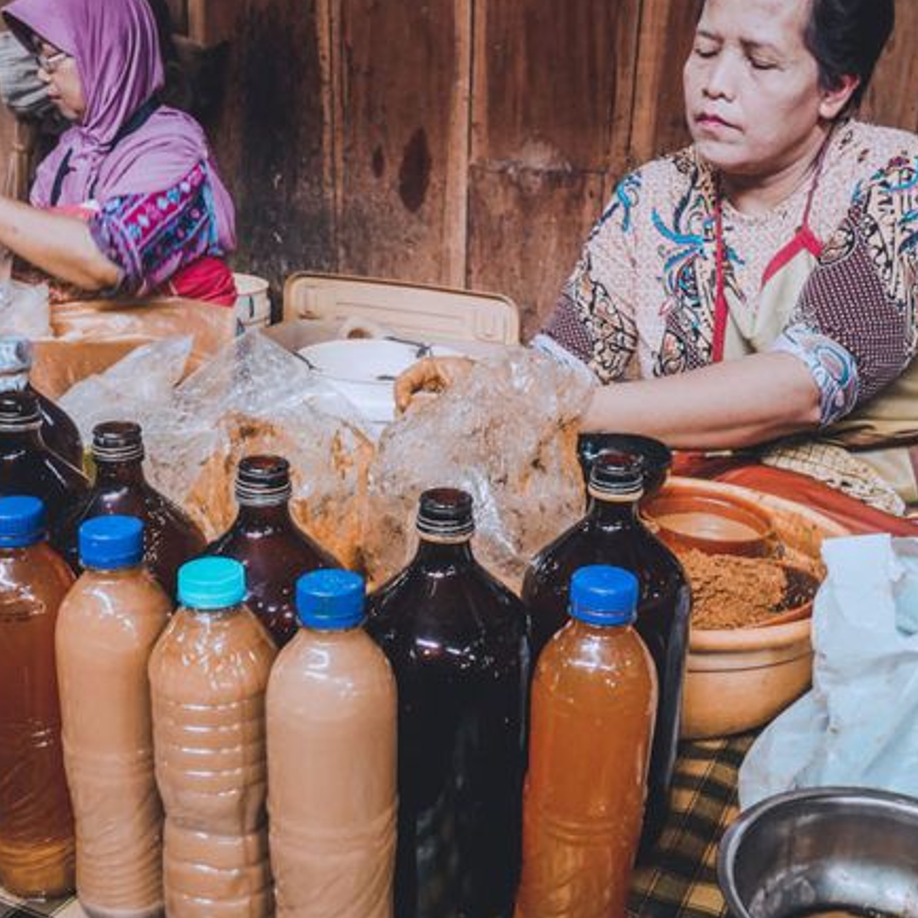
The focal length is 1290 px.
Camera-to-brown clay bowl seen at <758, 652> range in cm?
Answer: ~90.0 cm.
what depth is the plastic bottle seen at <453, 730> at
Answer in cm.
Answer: ~70.6 cm.
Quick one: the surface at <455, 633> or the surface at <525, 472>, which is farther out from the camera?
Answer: The surface at <525, 472>.
